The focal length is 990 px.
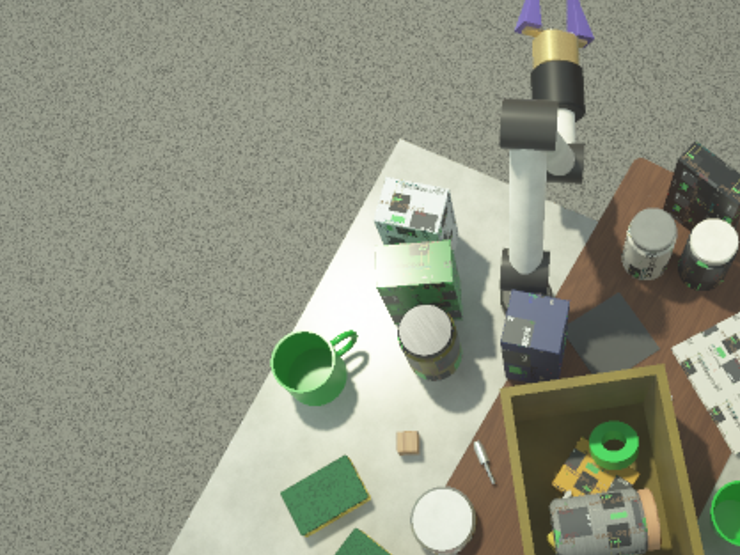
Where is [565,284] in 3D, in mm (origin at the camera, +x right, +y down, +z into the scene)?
(278, 10, 1389)

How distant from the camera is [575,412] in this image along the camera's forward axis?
1.322 meters

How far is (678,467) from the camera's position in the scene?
3.677ft

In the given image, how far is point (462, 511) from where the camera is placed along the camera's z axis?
127.8 cm

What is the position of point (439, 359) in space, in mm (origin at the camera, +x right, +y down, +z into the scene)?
(90, 105, 1274)

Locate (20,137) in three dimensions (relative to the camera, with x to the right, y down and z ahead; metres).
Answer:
(-0.878, -0.356, 2.620)

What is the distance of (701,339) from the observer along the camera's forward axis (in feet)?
4.334

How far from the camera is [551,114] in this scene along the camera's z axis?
105.4cm

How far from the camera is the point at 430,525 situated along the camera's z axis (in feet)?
4.197

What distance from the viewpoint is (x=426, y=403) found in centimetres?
136.9

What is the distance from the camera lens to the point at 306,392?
1.314m

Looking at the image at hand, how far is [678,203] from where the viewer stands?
134.0cm
